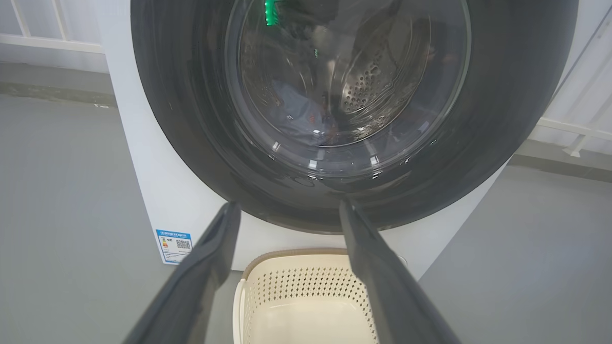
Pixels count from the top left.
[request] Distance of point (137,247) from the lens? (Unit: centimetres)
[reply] Roughly 56.5 cm.
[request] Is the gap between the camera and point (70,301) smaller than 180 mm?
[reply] no
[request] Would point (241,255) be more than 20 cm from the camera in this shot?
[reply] yes
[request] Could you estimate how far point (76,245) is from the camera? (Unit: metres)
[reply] Point (76,245) sits about 0.541 m away.
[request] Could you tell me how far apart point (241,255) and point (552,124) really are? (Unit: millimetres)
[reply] I'd say 1530 mm.
